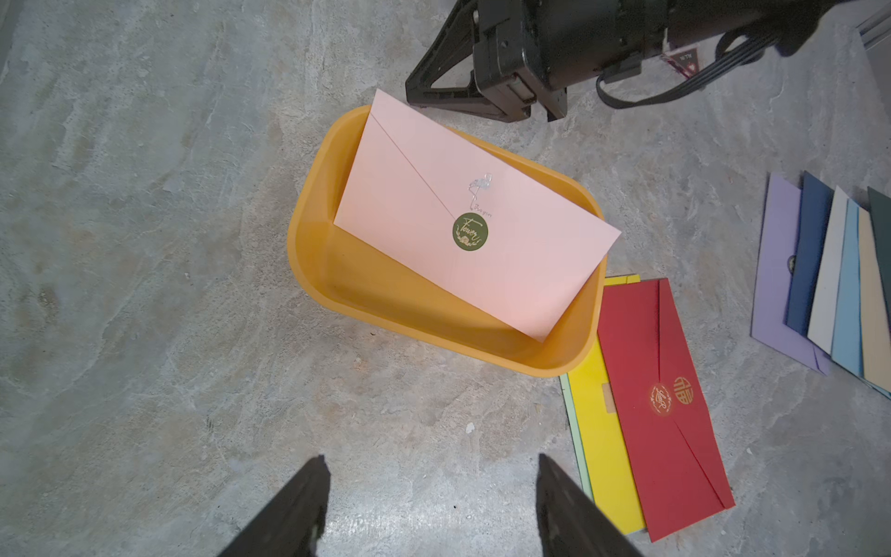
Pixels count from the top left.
Which direction, right or left, would a camera pan that heads away from the yellow envelope @ <614, 488>?
left
Measuring sideways from the red envelope @ <657, 393>, which edge of the frame, right or left, could a ruler reach only in the longest distance?
left
If the robot turned its wrist camera as little as possible so that the red envelope @ <657, 393> ended up dead centre, would it turn left or right?
right
Which gripper side, right or left, should face away from the pink envelope @ <506, 244> for a sideways push, as the camera sees it?
left
